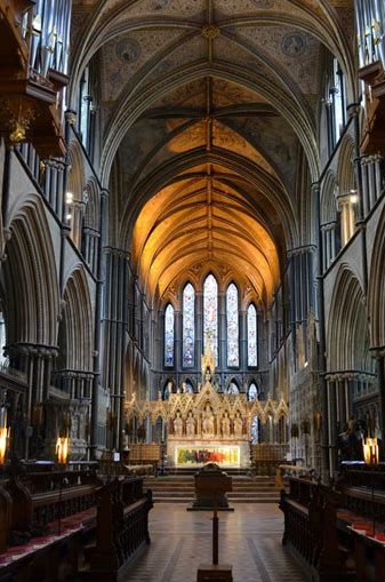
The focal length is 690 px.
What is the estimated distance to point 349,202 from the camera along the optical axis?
73.2ft

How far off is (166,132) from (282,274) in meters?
11.6

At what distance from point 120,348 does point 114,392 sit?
6.89 ft

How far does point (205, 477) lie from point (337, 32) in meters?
15.7

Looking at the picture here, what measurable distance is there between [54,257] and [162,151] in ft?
48.0

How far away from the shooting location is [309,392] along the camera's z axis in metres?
25.9

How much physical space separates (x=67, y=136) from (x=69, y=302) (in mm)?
5678

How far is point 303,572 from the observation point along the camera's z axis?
844 cm

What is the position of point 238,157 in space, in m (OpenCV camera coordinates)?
(2.17, -6.35, 32.81)

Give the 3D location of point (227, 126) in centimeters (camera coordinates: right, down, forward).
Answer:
(158, -734, 3082)

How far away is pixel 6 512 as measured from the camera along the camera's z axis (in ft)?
17.6

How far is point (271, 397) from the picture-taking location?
4206 centimetres

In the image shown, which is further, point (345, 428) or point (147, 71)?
point (147, 71)

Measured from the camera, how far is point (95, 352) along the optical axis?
24.2 m

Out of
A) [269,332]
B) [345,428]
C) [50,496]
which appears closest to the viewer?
[50,496]

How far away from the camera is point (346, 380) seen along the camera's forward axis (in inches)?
889

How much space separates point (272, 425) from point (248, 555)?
81.3ft

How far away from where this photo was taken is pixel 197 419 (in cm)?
2946

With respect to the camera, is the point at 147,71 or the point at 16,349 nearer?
the point at 16,349

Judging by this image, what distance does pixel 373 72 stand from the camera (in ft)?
43.2

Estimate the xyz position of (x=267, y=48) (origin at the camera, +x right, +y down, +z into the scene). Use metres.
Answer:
(2.67, -8.56, 24.47)

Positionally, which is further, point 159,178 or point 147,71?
point 159,178

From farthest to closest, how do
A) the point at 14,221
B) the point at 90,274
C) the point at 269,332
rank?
the point at 269,332, the point at 90,274, the point at 14,221
